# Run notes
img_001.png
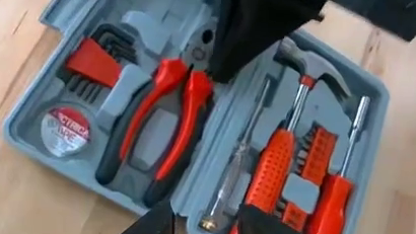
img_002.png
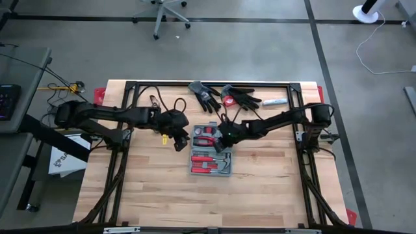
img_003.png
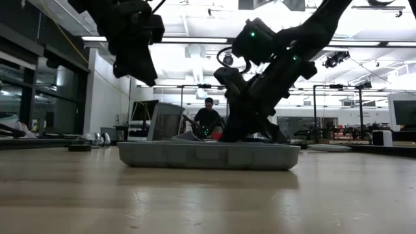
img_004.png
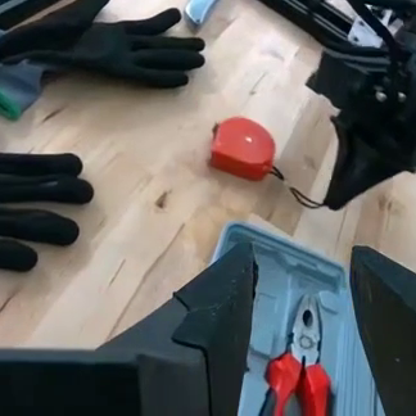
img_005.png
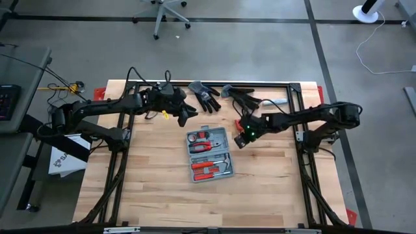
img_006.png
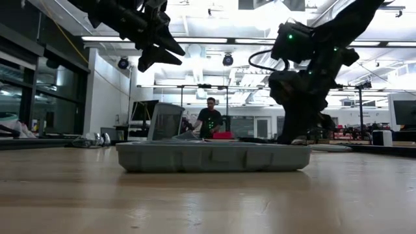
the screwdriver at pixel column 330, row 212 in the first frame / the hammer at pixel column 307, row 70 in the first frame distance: 11.9 cm
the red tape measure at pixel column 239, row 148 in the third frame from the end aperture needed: 6.1 cm
